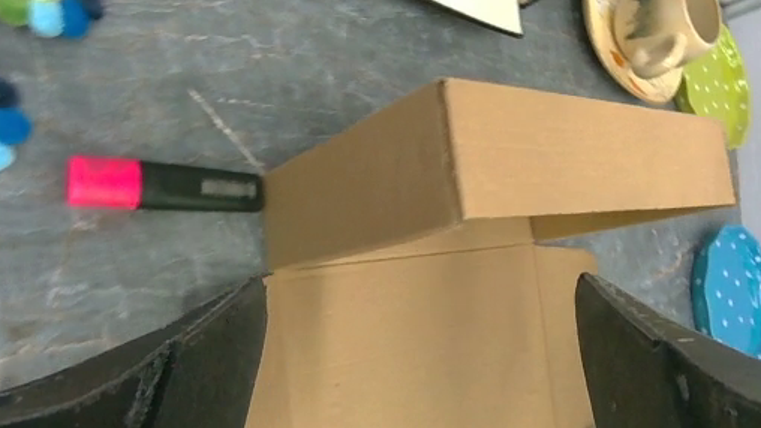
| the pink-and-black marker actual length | 4 inches. |
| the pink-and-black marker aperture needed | 1 inch. |
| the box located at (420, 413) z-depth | 17 inches. |
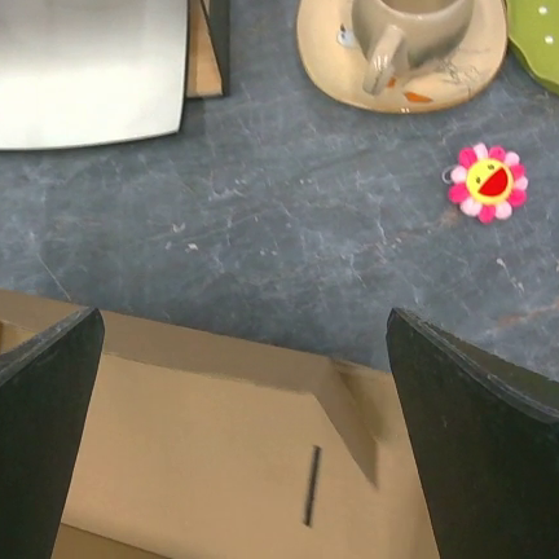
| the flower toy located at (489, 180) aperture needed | 3 inches. |
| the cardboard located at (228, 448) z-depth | 13 inches. |
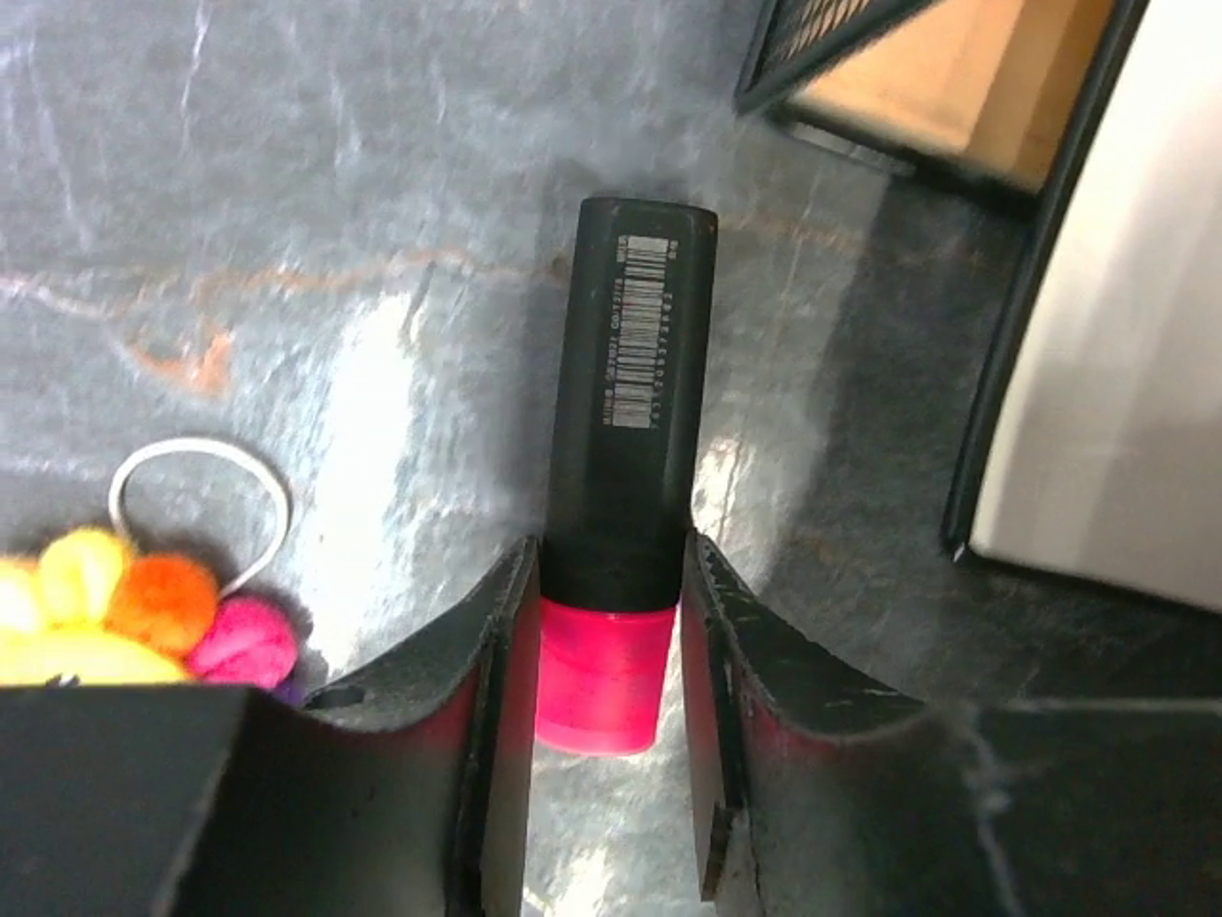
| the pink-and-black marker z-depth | 5 inches. |
